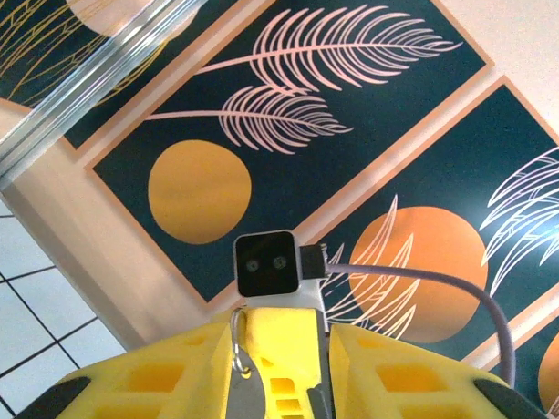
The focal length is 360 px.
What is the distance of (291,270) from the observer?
23.1cm

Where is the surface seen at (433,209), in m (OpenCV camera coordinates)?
(0.255, 0.001, 0.597)

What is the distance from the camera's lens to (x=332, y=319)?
614mm

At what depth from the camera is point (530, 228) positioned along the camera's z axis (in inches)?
23.25

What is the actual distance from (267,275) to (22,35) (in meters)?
0.477

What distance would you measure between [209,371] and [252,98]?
1.898 feet

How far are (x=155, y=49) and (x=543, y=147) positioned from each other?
26.00 inches

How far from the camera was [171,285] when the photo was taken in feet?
2.043

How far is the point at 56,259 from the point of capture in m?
0.550

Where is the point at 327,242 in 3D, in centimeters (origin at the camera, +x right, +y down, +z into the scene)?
(8.1, 5.6, 60.9)

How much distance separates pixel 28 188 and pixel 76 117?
152mm

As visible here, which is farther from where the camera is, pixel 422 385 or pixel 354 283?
pixel 354 283

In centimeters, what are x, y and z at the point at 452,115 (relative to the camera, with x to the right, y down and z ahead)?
(28.3, -15.4, 58.8)

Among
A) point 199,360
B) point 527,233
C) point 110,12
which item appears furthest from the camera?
point 527,233

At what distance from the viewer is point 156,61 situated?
60.7 centimetres

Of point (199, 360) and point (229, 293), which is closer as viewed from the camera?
point (199, 360)

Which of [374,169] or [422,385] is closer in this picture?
[422,385]

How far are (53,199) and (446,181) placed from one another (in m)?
0.674

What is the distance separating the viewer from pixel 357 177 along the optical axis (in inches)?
23.66

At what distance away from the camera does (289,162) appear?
23.83 inches

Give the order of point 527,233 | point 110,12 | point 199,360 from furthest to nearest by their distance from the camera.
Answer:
point 527,233 > point 110,12 > point 199,360

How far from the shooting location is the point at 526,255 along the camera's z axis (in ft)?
1.947

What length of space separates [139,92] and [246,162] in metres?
0.221
